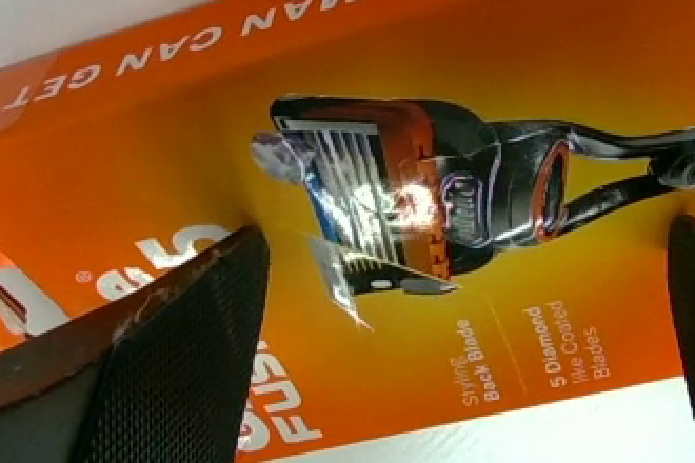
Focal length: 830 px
The orange razor pack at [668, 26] lies to the gripper's right.
